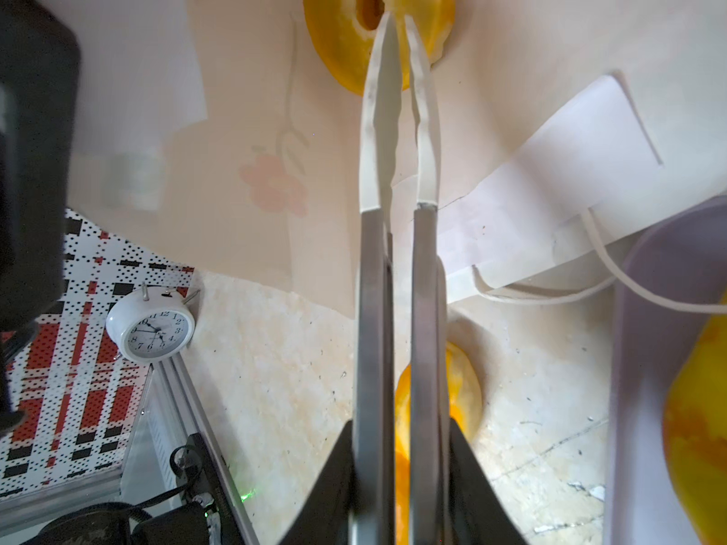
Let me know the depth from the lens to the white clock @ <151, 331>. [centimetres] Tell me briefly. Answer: About 42.1 cm.
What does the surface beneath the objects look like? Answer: It is a pale, cream-coloured surface with a speckled, marble-like look and some dark lines.
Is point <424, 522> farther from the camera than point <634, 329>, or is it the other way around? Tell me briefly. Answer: Point <634, 329>, I'd say.
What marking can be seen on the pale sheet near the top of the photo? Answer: It has a faint pink flower with a thin stem.
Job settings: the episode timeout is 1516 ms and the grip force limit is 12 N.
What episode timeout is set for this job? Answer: The episode timeout is set to 1516 ms.
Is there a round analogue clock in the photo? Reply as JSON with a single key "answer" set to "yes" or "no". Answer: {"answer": "yes"}
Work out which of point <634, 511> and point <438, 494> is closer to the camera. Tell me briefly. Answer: Point <438, 494> is the nearer one.
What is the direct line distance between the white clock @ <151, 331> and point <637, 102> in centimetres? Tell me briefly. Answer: I'd say 50.4 cm.
